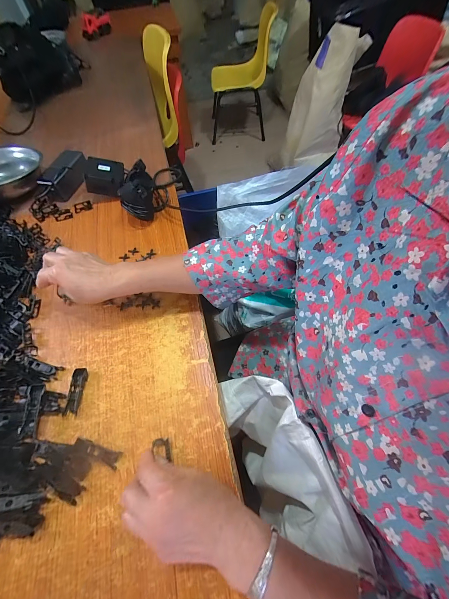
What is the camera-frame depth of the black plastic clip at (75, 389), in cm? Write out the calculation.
Edges: (82, 367), (71, 414)
Physical size across the view ≈ 7.1 cm
Apparent size = √((82 − 71)² + (414 − 367)²) = 48 px
Focal length ≈ 250 px
Distance from the camera = focal length × physical size / apparent size = 250 × 7.1 / 48 = 37.0 cm
